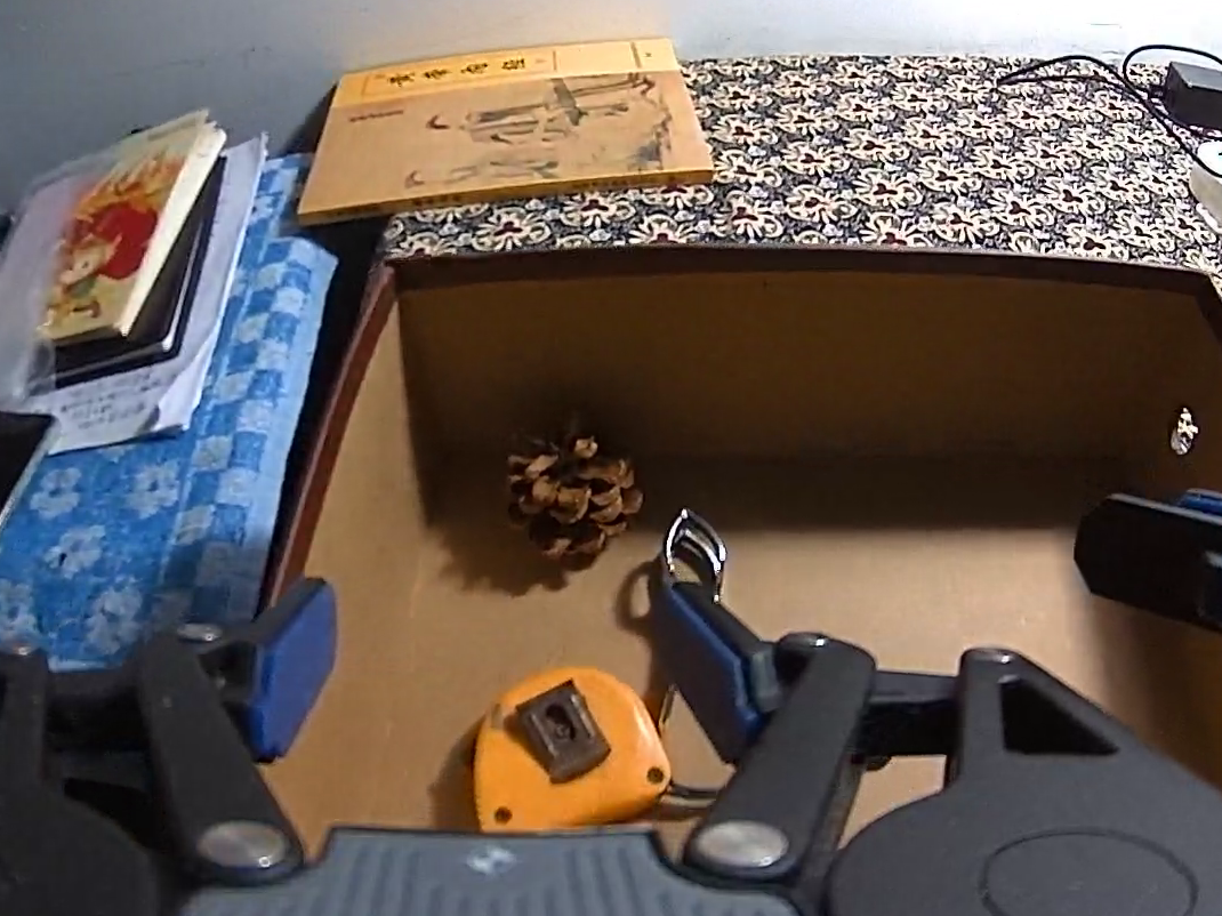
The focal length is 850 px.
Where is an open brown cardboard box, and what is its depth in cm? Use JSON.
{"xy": [870, 340], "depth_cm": 29.0}
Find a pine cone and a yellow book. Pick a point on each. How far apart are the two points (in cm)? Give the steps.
Pine cone: at (573, 495), depth ≈ 30.3 cm
Yellow book: at (511, 129), depth ≈ 53.1 cm
Difference across the image ≈ 20.6 cm
Depth difference = 53.1 - 30.3 = 22.8 cm
Distance = sqrt(difference across the image^2 + depth difference^2) = sqrt(20.6^2 + 22.8^2) = 30.7 cm
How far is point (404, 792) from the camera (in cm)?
27.1
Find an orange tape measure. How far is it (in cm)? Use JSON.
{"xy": [570, 752], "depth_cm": 25.4}
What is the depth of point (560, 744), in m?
0.255
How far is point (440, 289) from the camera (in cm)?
29.5
